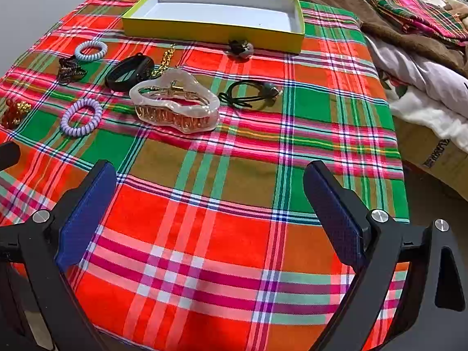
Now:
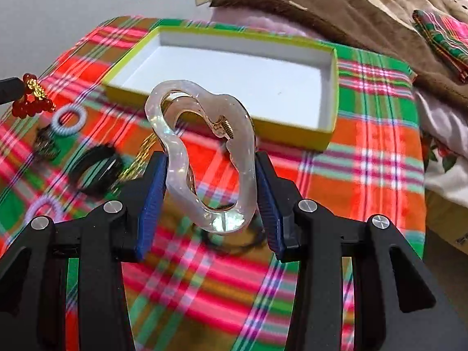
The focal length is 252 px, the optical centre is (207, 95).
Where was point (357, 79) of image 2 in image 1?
[315, 19]
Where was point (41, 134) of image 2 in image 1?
[66, 62]
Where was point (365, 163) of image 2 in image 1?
[330, 60]
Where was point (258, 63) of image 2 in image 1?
[239, 10]
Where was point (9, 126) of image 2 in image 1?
[25, 68]
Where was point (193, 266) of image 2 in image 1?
[227, 121]
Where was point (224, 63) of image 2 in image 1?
[213, 10]
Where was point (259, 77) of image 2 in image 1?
[242, 16]
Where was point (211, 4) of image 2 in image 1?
out of view
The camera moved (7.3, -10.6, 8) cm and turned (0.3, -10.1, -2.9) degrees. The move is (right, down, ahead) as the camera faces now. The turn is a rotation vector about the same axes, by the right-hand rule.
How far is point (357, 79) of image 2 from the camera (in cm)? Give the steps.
In image 1: (315, 19)
Lens distortion: too large to triangulate
Depth ≈ 29.9 cm
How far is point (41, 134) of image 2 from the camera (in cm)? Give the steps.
In image 1: (66, 62)
Lens distortion: too large to triangulate
Depth ≈ 27.5 cm
